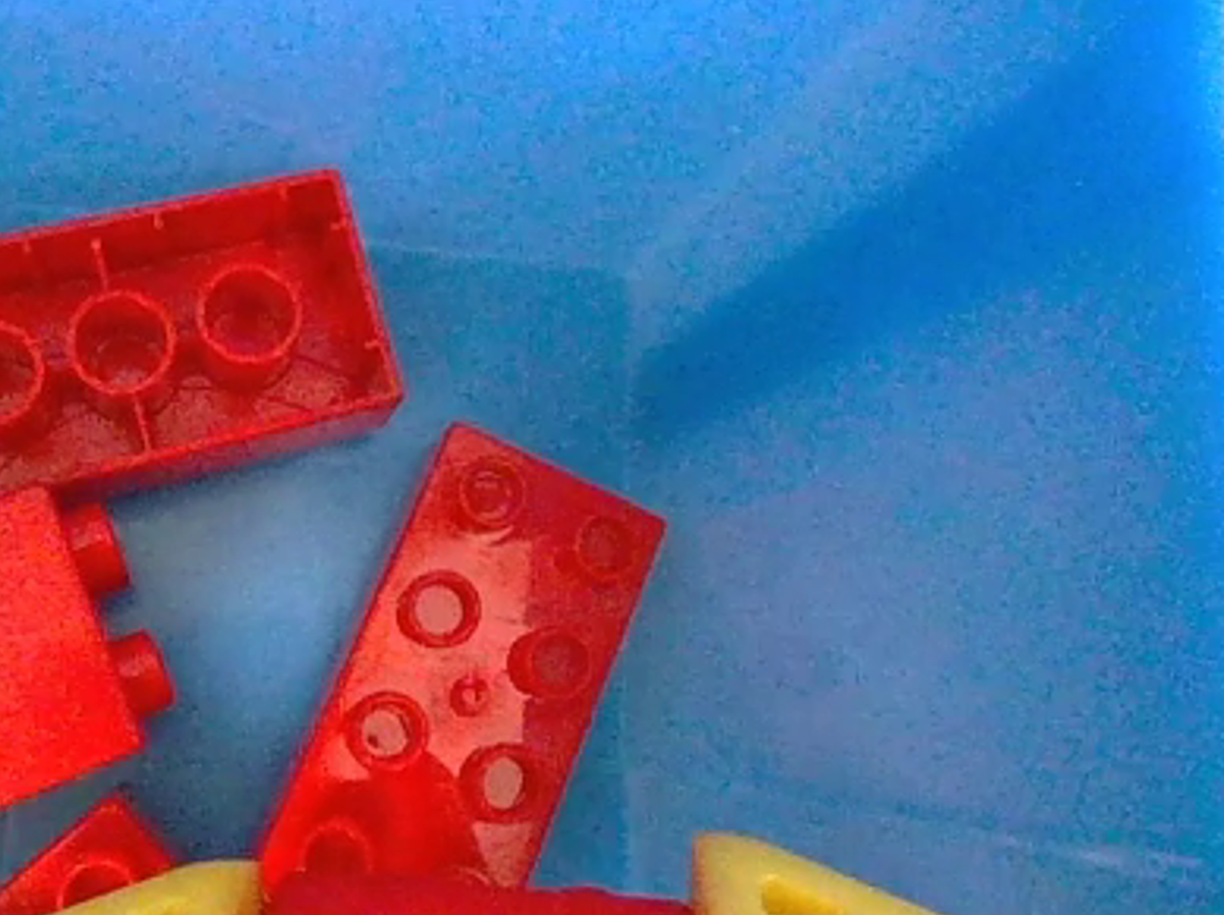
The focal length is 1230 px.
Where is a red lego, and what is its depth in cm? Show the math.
Location: (457, 712)
Endpoints: (353, 649), (577, 748)
Size in the image = √((577 - 353)² + (748 - 649)²) = 245 px
Real size ≈ 3.1 cm
Distance = focal length × real size / size in the image = 1230 × 3.1 / 245 = 15.6 cm
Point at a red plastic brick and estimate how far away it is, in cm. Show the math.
Location: (193, 334)
Endpoints: (87, 218), (142, 483)
Size in the image = √((142 - 87)² + (483 - 218)²) = 271 px
Real size ≈ 3.3 cm
Distance = focal length × real size / size in the image = 1230 × 3.3 / 271 = 15.0 cm
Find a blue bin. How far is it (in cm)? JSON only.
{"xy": [829, 92], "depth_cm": 13.2}
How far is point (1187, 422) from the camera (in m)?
0.082
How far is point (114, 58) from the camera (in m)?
0.139
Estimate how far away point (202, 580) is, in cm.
16.8
